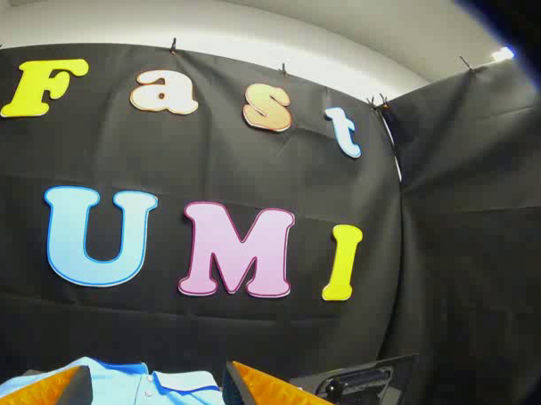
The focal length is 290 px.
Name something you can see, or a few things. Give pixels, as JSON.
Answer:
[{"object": "washing machine", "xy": [358, 384]}]

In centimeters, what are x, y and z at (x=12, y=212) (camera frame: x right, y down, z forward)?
(-72.9, 0.7, 58.0)

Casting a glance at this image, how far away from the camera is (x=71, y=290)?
0.61 m

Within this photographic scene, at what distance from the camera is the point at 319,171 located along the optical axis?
1084 millimetres

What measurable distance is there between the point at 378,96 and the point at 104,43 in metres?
1.42

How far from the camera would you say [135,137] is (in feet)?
2.66

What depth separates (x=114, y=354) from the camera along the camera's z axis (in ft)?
2.01

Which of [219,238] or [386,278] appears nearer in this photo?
[219,238]

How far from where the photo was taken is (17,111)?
25.39 inches

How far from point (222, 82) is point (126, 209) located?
674mm

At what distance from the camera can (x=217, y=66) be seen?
103.9 cm

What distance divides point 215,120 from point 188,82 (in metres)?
0.21

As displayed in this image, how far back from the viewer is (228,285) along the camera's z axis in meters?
0.81

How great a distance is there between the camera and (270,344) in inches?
32.61

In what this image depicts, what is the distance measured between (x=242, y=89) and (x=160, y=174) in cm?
53.2

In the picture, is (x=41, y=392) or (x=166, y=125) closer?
(x=41, y=392)

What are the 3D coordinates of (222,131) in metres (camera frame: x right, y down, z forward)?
(-0.148, -0.279, 0.948)

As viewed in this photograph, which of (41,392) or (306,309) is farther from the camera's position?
(306,309)
